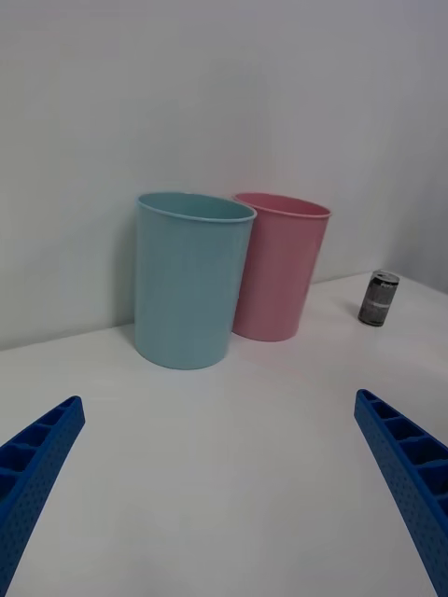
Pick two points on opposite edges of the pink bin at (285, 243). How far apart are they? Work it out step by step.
True span ≈ 25.6 cm
Endpoints: (281, 340), (282, 196)
Span in pixels = √((282 − 281)² + (340 − 196)²) = 144 px
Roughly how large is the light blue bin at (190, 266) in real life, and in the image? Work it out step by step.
True span ≈ 26.3 cm
Endpoints: (167, 367), (199, 195)
Span in pixels = √((199 − 167)² + (367 − 195)²) = 175 px
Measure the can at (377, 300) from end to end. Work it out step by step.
True span ≈ 10.6 cm
Endpoints: (369, 325), (387, 273)
Span in pixels = √((387 − 369)² + (325 − 273)²) = 55 px
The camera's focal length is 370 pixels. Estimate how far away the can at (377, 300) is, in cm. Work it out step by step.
Depth = focal length × true span ÷ span in pixels = 370 × 10.6 ÷ 55 = 71.3 cm
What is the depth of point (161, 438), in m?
0.39
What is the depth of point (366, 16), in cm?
66.5
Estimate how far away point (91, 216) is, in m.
0.50
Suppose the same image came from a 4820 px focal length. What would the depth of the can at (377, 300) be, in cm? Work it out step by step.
Depth = focal length × true span ÷ span in pixels = 4820 × 10.6 ÷ 55 = 928.9 cm
